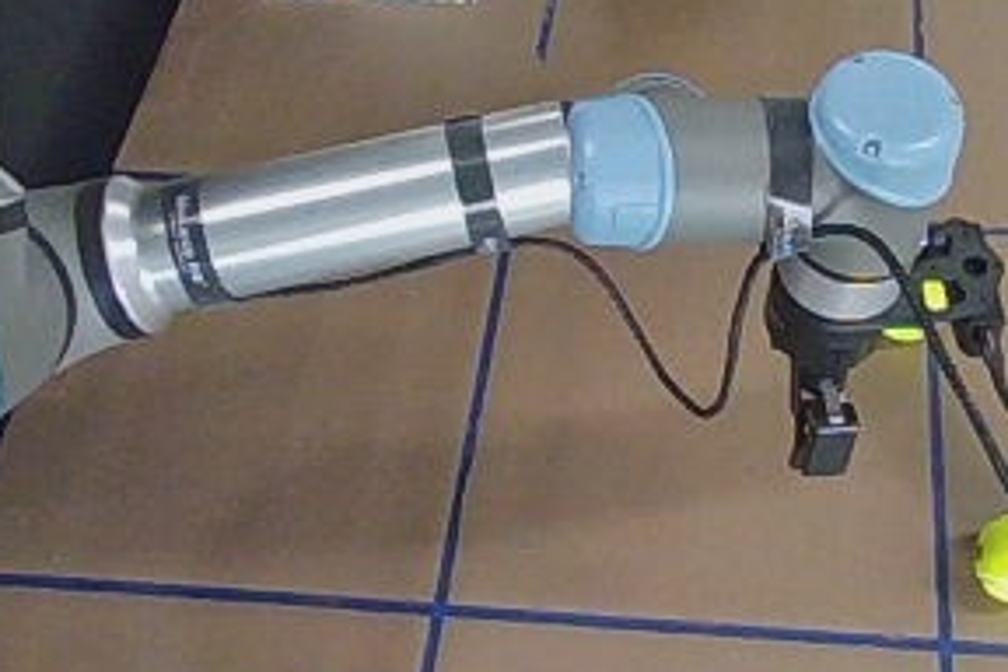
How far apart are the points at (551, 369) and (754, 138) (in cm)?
56.5
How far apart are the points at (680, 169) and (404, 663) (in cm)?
56.2
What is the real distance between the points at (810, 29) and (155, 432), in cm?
76.0
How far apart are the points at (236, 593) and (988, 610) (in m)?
0.597
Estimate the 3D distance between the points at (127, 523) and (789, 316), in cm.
63.2
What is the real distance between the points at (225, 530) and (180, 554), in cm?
3.9
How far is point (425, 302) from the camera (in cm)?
118.7
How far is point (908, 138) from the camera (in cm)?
61.1
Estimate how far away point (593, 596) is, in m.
1.025
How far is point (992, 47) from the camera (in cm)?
137.3
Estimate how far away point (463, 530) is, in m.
1.060
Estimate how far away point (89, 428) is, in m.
1.114
